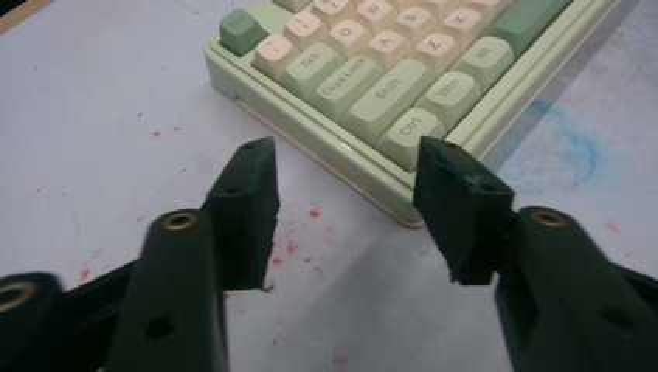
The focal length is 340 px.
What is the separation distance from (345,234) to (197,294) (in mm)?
88

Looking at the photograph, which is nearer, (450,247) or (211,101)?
(450,247)

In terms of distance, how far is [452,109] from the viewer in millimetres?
126

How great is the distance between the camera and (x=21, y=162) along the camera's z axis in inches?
7.94

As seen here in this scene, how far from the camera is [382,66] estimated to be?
14.5 centimetres

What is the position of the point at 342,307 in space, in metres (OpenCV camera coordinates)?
(0.005, 0.045, 0.126)

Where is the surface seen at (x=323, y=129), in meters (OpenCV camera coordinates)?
(-0.002, -0.024, 0.140)

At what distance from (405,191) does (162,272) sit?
0.085 m

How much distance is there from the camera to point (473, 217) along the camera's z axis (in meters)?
0.076

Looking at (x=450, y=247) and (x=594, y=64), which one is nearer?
(x=450, y=247)

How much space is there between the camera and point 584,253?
64mm

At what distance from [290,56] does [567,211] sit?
5.14 inches

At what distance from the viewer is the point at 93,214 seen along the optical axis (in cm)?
17.0

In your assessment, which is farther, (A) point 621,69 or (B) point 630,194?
(A) point 621,69

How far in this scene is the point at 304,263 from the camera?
0.137m

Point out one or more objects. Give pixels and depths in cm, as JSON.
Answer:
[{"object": "keyboard", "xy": [365, 86], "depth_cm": 14.1}]

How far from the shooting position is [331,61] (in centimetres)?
14.8
